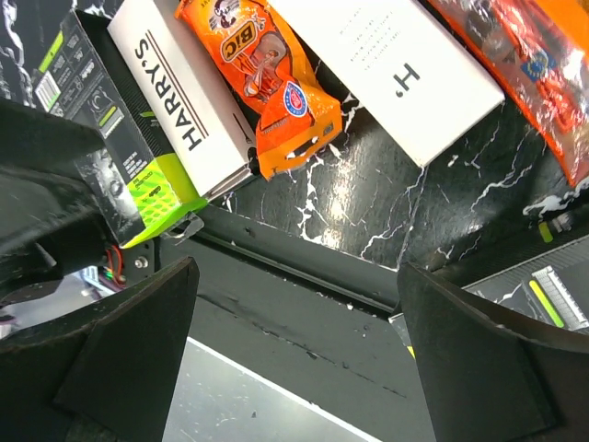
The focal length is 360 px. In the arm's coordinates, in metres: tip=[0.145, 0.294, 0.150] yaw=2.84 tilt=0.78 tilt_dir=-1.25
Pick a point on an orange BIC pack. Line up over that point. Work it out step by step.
Orange BIC pack: at (252, 45)
Going straight down, the gripper lands at: (388, 208)
Gap right in the image ≈ -0.104 m
Gap up in the image ≈ 0.116 m
Image right, in the arm's axes = (cos(yaw), sin(yaw)) = (cos(2.84), sin(2.84)) = (-0.955, 0.297)
Image up, in the arm's axes = (-sin(yaw), cos(yaw)) = (-0.297, -0.955)
Move = gap right × image right + gap up × image up = -0.104 × (-0.955, 0.297) + 0.116 × (-0.297, -0.955) = (0.065, -0.142) m
Goal = tip + move = (0.145, 0.294) + (0.065, -0.142) = (0.210, 0.152) m
Length of the move = √(0.065² + (-0.142)²) = 0.156 m
Lined up to begin with (within 0.02 m)? 0.156 ≥ 0.02, so no
